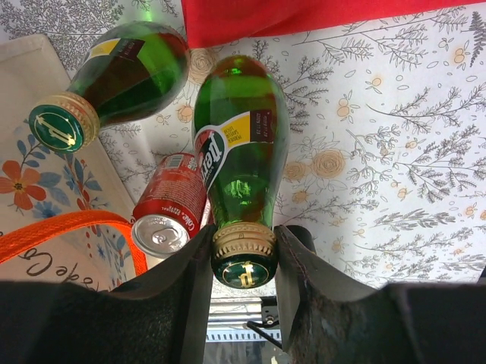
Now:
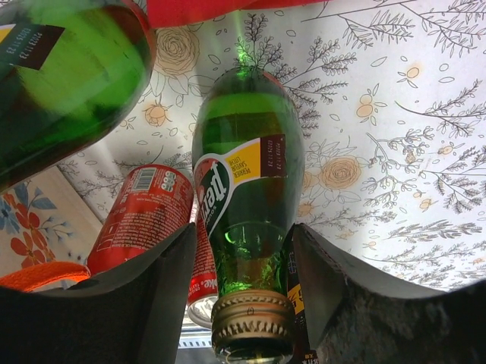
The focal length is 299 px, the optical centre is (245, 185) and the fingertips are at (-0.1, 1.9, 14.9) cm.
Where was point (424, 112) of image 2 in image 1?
[390, 113]
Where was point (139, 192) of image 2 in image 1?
[171, 168]
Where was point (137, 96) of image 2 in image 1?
[173, 96]
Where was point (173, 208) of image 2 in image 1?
[196, 181]
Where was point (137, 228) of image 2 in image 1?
[170, 189]
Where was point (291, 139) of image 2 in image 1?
[278, 116]
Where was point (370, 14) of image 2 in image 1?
[341, 40]
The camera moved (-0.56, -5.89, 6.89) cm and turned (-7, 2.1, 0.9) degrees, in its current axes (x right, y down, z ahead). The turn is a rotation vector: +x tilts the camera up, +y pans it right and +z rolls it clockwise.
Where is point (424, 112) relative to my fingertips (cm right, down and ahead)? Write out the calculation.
Same point in image 1: (390, 113)
Lens distortion: small
Without the rotation = (390, 113) rotated by (7, -2.1, -0.9) degrees = (380, 72)
Parallax in x = 380 - 424 = -44 px
Pixels from centre = 380 - 245 = 135 px
Depth = (focal length · move right - pixels from centre · move ahead) / parallax = (299 · (-0.56) - 135 · 6.89) / (-44) = (-167.44 - 930.15) / (-44) = -1097.59 / (-44) = 24.9 cm
Right of the camera ≈ 15.1 cm
Down from the camera ≈ -6.2 cm
From the fingertips = (right, down, depth) - fingertips = (15.1, -6.2, 24.9) - (-0.1, 1.9, 14.9) = (15.2, -8.1, 10.0) cm
Between the fingers? no
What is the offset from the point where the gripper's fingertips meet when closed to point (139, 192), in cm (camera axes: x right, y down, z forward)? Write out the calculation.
Same point in image 1: (171, 168)
Lens distortion: small
Without the rotation = (171, 168) rotated by (7, -2.1, -0.9) degrees = (158, 132)
Parallax in y = 132 - 192 = -60 px
Pixels from centre = 132 - 185 = -53 px
Depth = (focal length · move down - pixels from centre · move ahead) / parallax = (299 · (-5.89) - (-53) · 6.89) / (-60) = (-1761.11 - (-365.17)) / (-60) = -1395.94 / (-60) = 23.3 cm
Right of the camera = (x - centre x) · depth / focal length = (139 - 245) · 23.3 / 299 = -8.3 cm
Down from the camera = (y - centre y) · depth / focal length = (192 - 185) · 23.3 / 299 = 0.5 cm
From the fingertips = (right, down, depth) - fingertips = (-8.3, 0.5, 23.3) - (-0.1, 1.9, 14.9) = (-8.2, -1.4, 8.4) cm
Between the fingers? no
